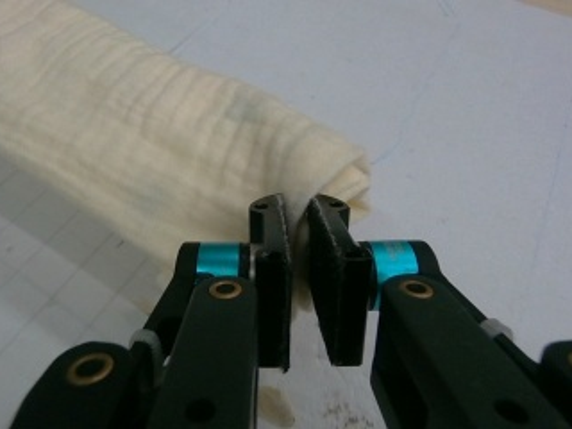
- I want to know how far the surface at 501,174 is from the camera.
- 18.9 cm
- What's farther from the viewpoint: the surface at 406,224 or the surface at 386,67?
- The surface at 386,67
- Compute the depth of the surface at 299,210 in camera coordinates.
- 11.3 cm
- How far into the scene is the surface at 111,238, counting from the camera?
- 15.3 cm
